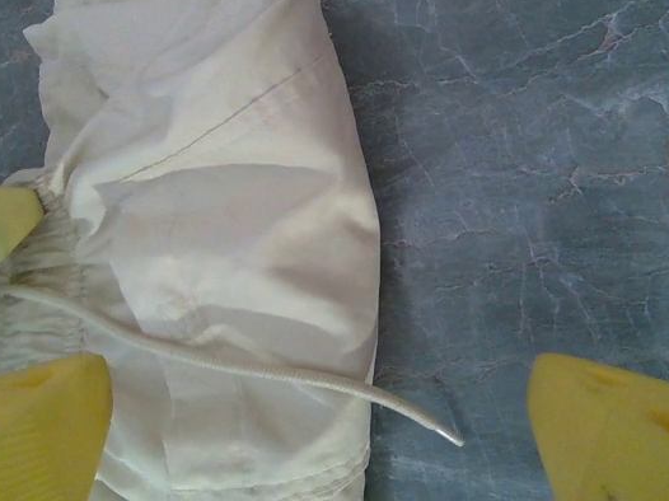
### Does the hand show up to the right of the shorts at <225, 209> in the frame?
Yes.

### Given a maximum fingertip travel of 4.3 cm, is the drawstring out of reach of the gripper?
Yes.

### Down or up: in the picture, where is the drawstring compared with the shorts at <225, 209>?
Down.

